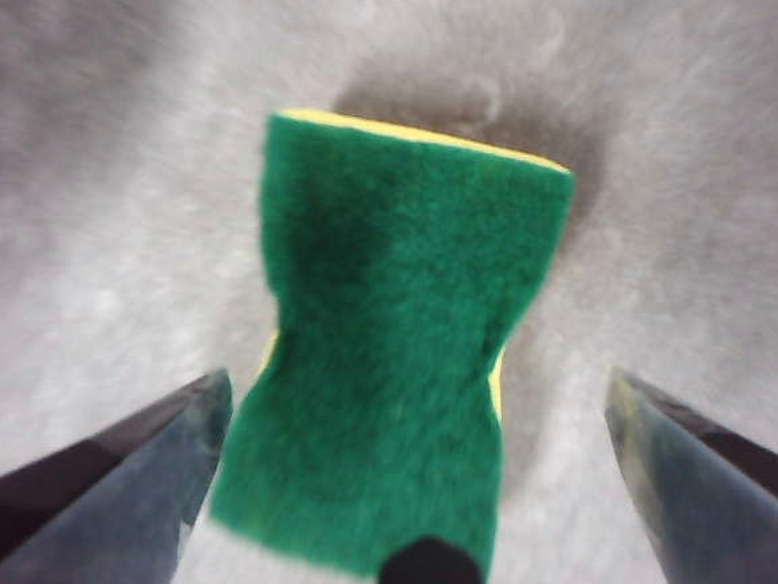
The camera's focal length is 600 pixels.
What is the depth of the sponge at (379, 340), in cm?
13.3
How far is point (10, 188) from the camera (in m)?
0.17
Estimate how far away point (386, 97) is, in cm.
15.7
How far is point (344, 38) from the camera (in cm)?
15.6
